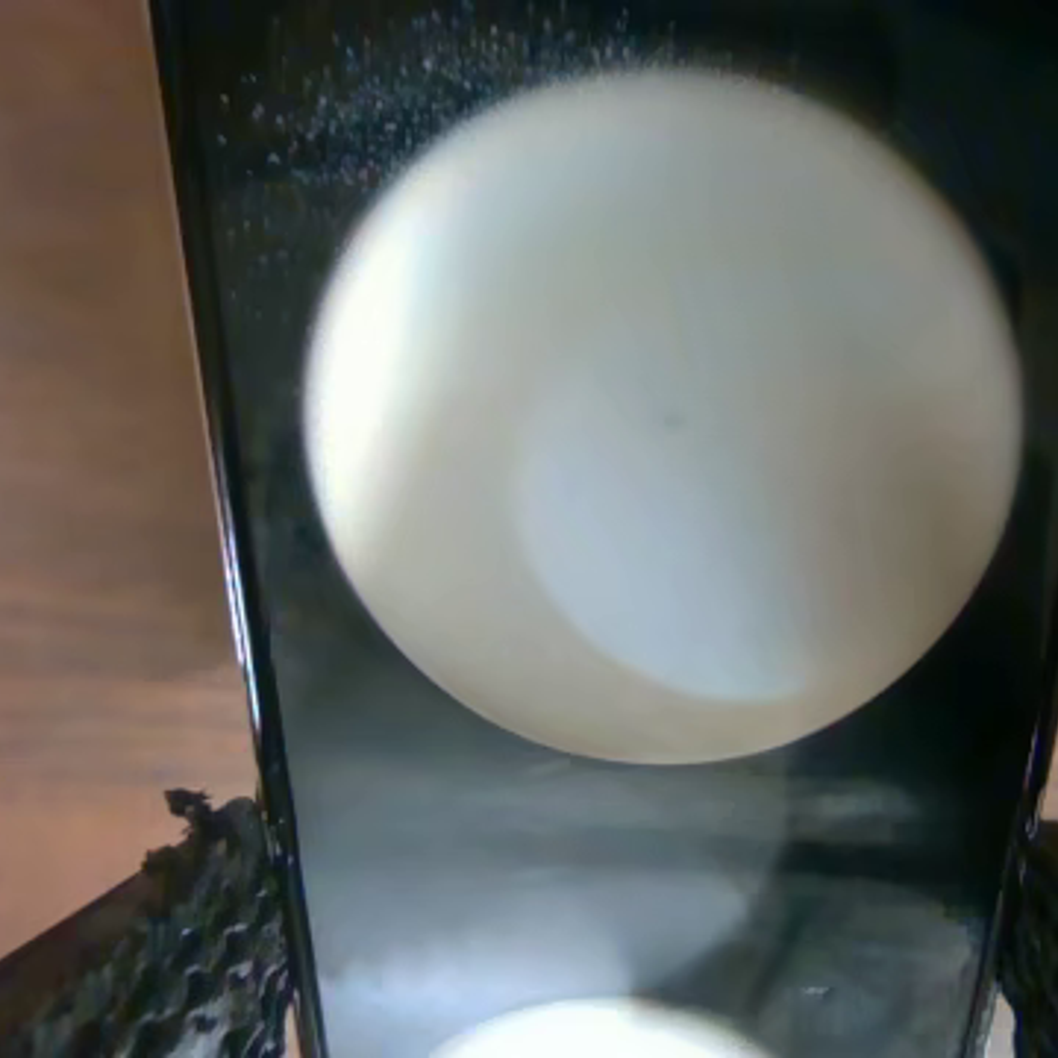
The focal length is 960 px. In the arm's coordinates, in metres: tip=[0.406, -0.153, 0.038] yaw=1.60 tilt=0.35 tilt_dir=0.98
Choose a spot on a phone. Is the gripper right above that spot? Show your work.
Phone: at (765, 891)
Where the gripper would land: (656, 868)
Error right in the image ≈ 0.008 m
Error up in the image ≈ 0.005 m (measured parallel to the ground, though from here the point appears below the landing spot)
Image right, in the arm's axes = (cos(yaw), sin(yaw)) = (cos(1.60), sin(1.60)) = (-0.029, 1.000)
Image up, in the arm's axes = (-sin(yaw), cos(yaw)) = (-1.000, -0.029)
Move = error right × image right + error up × image up = 0.008 × (-0.029, 1.000) + 0.005 × (-1.000, -0.029) = (-0.005, 0.008) m
New position = tip + move = (0.406, -0.153) + (-0.005, 0.008) = (0.401, -0.145) m
Distance to move = √((-0.005)² + 0.008²) = 0.009 m
Lined up (within 0.02 m)? 0.009 < 0.02, so yes
